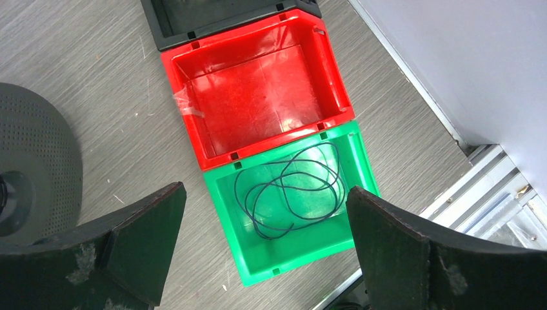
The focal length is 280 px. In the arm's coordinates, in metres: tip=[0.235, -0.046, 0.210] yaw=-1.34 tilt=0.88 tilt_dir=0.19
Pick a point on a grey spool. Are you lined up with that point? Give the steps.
Grey spool: pixel (40, 157)
Where the gripper would land, going straight down: (258, 174)
Error right in the picture ≈ -0.208 m
Error up in the picture ≈ 0.019 m
Picture right, in the arm's axes = (cos(yaw), sin(yaw)) = (cos(-1.34), sin(-1.34)) = (0.229, -0.973)
Picture up, in the arm's axes = (-sin(yaw), cos(yaw)) = (0.973, 0.229)
Move = error right × picture right + error up × picture up = -0.208 × (0.229, -0.973) + 0.019 × (0.973, 0.229) = (-0.029, 0.207) m
Goal = tip + move = (0.235, -0.046) + (-0.029, 0.207) = (0.206, 0.161) m
Distance to move = √((-0.029)² + 0.207²) = 0.209 m
Lined up (within 0.02 m)? 0.209 ≥ 0.02, so no
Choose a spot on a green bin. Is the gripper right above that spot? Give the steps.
Green bin: pixel (266, 258)
Where the gripper would land, going straight down: (258, 174)
Error right in the picture ≈ 0.008 m
Error up in the picture ≈ -0.088 m
Picture right, in the arm's axes = (cos(yaw), sin(yaw)) = (cos(-1.34), sin(-1.34)) = (0.229, -0.973)
Picture up, in the arm's axes = (-sin(yaw), cos(yaw)) = (0.973, 0.229)
Move = error right × picture right + error up × picture up = 0.008 × (0.229, -0.973) + (-0.088) × (0.973, 0.229) = (-0.084, -0.028) m
Goal = tip + move = (0.235, -0.046) + (-0.084, -0.028) = (0.151, -0.074) m
Distance to move = √((-0.084)² + (-0.028)²) = 0.089 m
Lined up (within 0.02 m)? 0.089 ≥ 0.02, so no
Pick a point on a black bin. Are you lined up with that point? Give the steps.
Black bin: pixel (185, 20)
Where the gripper would land, going straight down: (258, 174)
Error right in the picture ≈ -0.088 m
Error up in the picture ≈ 0.185 m
Picture right, in the arm's axes = (cos(yaw), sin(yaw)) = (cos(-1.34), sin(-1.34)) = (0.229, -0.973)
Picture up, in the arm's axes = (-sin(yaw), cos(yaw)) = (0.973, 0.229)
Move = error right × picture right + error up × picture up = -0.088 × (0.229, -0.973) + 0.185 × (0.973, 0.229) = (0.160, 0.128) m
Goal = tip + move = (0.235, -0.046) + (0.160, 0.128) = (0.395, 0.082) m
Distance to move = √(0.160² + 0.128²) = 0.205 m
Lined up (within 0.02 m)? 0.205 ≥ 0.02, so no
